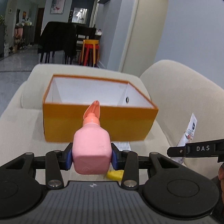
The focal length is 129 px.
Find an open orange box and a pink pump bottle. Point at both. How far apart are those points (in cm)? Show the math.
Open orange box: at (69, 123), depth ≈ 29.7 cm
Pink pump bottle: at (92, 146), depth ≈ 11.7 cm
Gap across the image ≈ 5.7 cm
Depth gap = 29.7 - 11.7 = 18.0 cm
Total distance = √(gap across the image² + depth gap²) = √(5.7² + 18.0²) = 18.9 cm
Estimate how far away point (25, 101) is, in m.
0.450
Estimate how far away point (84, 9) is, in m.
3.643
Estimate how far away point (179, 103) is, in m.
0.439
